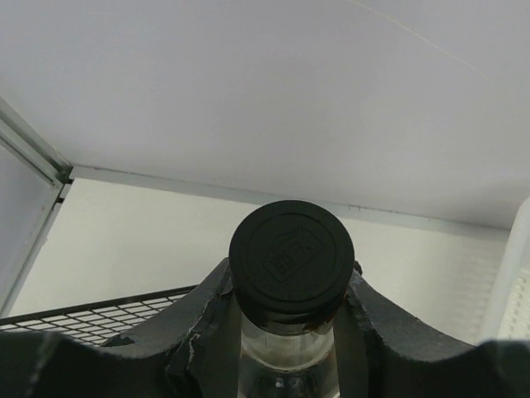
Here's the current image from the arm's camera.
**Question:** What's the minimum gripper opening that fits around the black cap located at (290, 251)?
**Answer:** 3.1 centimetres

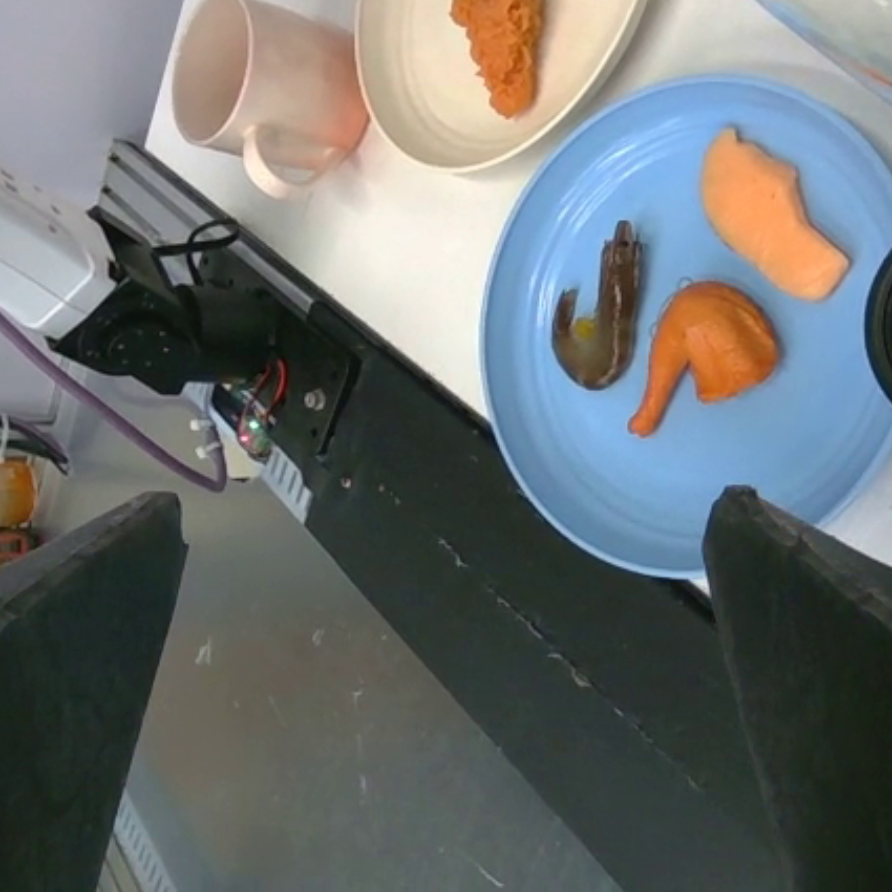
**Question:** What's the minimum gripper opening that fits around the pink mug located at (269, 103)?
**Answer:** 11.9 centimetres

